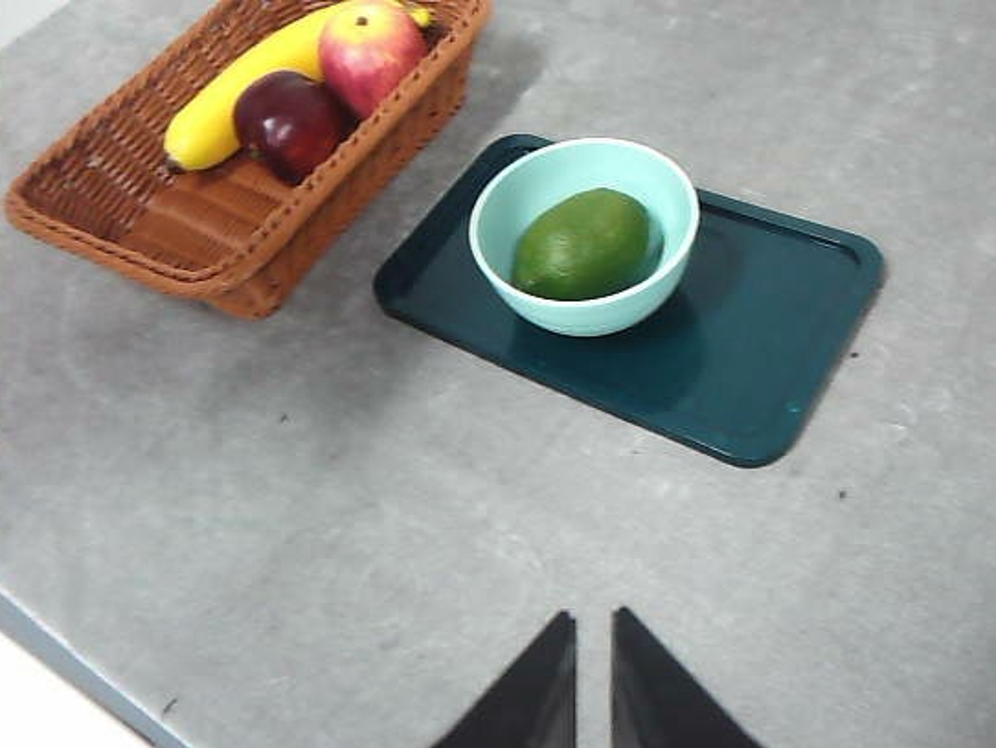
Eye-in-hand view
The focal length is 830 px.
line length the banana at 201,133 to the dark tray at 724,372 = 14 in
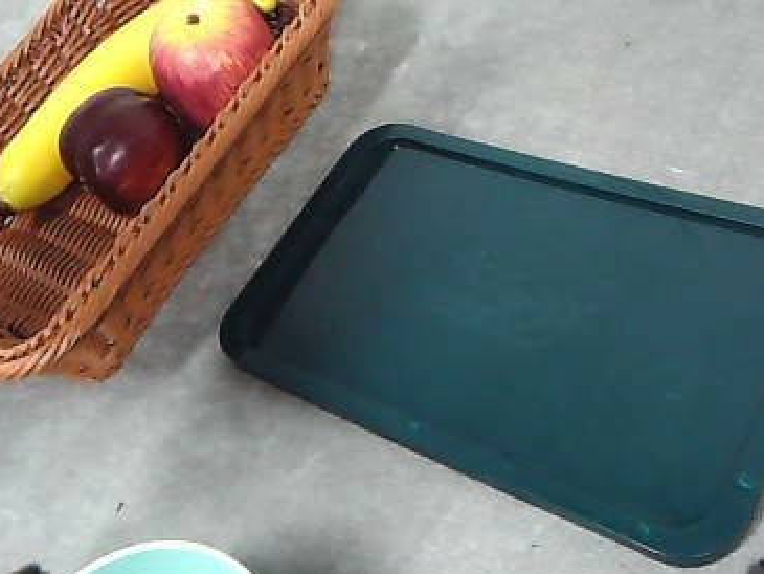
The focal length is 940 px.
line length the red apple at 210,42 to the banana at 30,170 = 5 in
